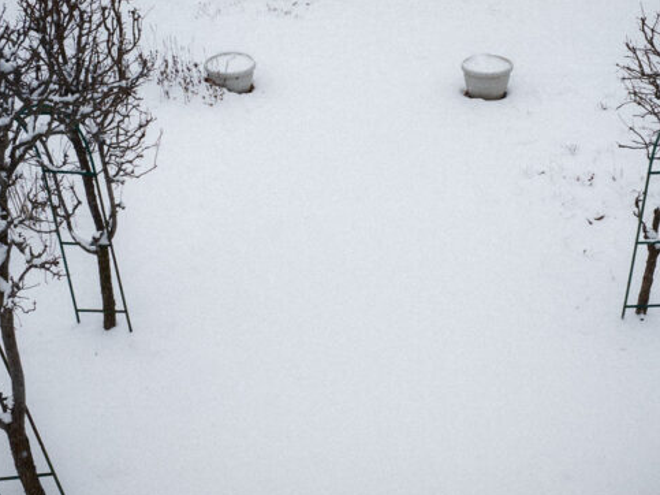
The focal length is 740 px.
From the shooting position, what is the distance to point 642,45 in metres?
10.6

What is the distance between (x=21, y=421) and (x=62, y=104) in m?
2.11

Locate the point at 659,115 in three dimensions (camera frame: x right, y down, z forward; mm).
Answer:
(2628, -1058, 5837)

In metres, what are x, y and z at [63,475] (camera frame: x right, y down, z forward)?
(-1.98, 1.68, 5.69)

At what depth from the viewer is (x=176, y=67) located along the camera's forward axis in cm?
1028

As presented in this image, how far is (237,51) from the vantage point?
11.0m

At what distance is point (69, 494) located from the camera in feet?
18.2

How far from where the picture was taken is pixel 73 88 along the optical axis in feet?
17.4

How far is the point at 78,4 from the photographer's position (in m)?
5.49

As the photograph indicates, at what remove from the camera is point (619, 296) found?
6.99 m

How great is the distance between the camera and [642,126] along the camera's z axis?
9096 millimetres

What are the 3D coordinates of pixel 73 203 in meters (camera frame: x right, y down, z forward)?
(-2.90, -0.52, 8.46)

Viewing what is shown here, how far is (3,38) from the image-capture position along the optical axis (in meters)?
4.81
